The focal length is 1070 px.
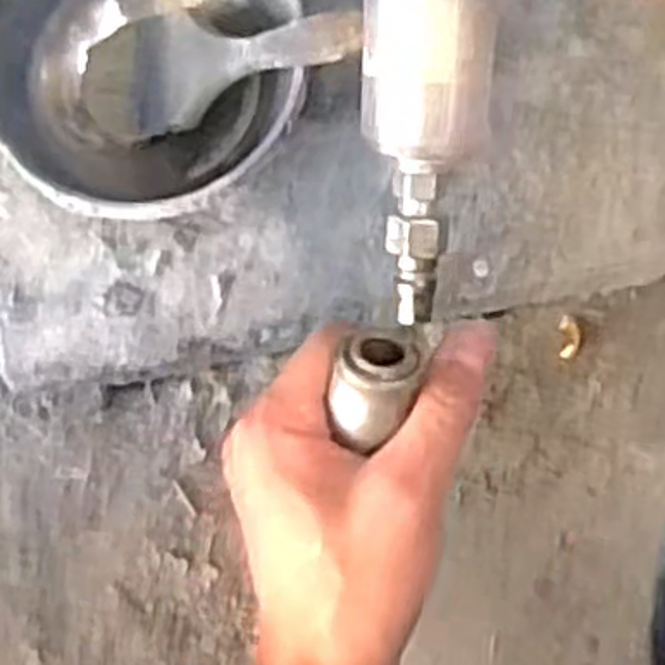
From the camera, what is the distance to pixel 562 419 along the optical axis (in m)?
0.669

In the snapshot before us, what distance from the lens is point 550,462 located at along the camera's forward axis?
667mm

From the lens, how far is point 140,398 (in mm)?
663

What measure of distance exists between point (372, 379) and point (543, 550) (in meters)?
0.381

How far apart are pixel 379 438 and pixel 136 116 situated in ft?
1.082

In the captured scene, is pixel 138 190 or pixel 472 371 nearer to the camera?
pixel 472 371

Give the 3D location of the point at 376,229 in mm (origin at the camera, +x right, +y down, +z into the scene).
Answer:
(25, -59, 612)

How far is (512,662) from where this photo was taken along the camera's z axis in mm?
655

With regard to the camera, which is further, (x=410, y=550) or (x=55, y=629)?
(x=55, y=629)

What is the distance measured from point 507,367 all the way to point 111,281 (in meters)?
0.250

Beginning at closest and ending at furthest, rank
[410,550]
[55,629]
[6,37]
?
[410,550] → [6,37] → [55,629]

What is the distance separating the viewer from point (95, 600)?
65.6cm

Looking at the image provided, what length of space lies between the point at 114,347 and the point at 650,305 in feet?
1.086

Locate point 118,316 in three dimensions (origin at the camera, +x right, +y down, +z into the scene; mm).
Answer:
(-123, -9, 607)

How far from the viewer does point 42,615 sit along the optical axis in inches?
25.71

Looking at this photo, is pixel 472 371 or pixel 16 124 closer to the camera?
pixel 472 371

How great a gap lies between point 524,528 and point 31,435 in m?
0.311

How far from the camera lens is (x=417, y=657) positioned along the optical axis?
0.651 meters

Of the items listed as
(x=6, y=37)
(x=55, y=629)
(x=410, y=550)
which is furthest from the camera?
(x=55, y=629)

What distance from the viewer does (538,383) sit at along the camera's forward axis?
67.2cm

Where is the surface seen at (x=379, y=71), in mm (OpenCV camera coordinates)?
(12, -68, 280)

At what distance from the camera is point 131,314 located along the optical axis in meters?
0.606

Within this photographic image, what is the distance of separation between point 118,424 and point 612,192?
1.070 feet
